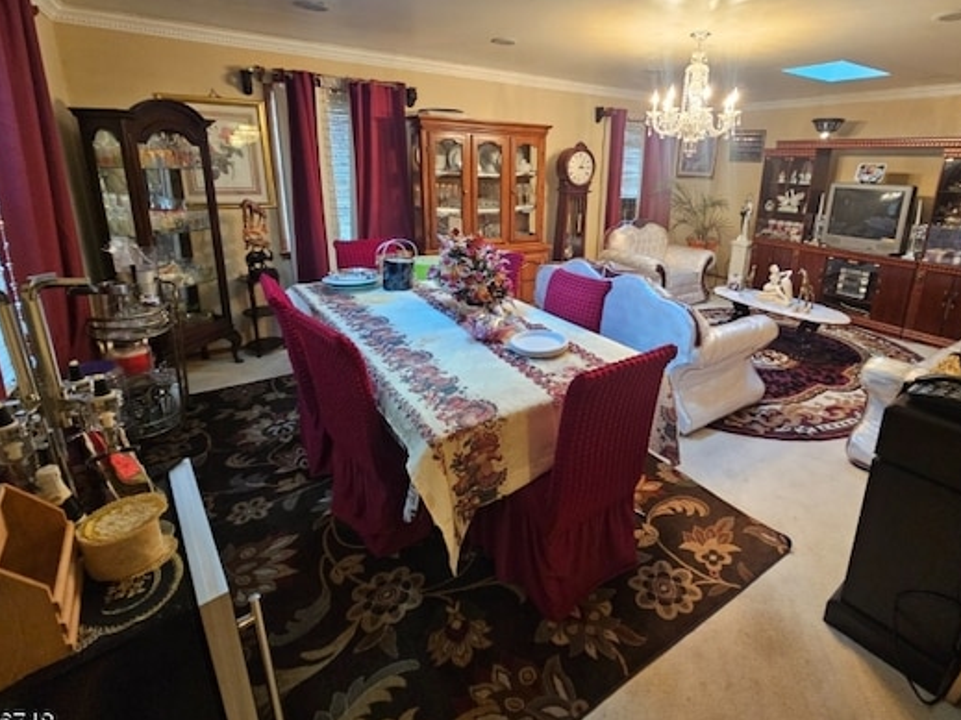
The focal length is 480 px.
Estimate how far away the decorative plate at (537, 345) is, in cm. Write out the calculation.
Edges: (506, 344), (568, 344)
True size ≈ 24.3 cm
Size in the image = 568 − 506 = 62 px
Depth = focal length × true size / size in the image = 480 × 24.3 / 62 = 188.1 cm
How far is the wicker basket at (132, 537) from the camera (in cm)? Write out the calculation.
Edges: (79, 553), (171, 529)
True size ≈ 16.6 cm
Size in the image = √((171 − 79)² + (553 − 529)²) = 95 px
Depth = focal length × true size / size in the image = 480 × 16.6 / 95 = 83.9 cm
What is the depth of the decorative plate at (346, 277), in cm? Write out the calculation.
Edges: (322, 278), (379, 278)
True size ≈ 32.6 cm
Size in the image = 379 − 322 = 57 px
Depth = focal length × true size / size in the image = 480 × 32.6 / 57 = 274.5 cm
